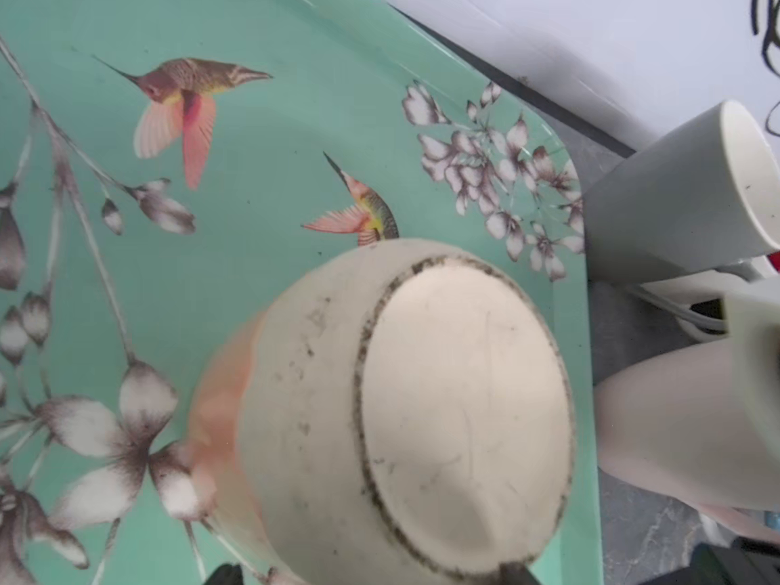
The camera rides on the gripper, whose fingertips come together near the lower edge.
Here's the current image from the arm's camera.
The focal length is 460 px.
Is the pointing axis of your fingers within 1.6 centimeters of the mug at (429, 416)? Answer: no
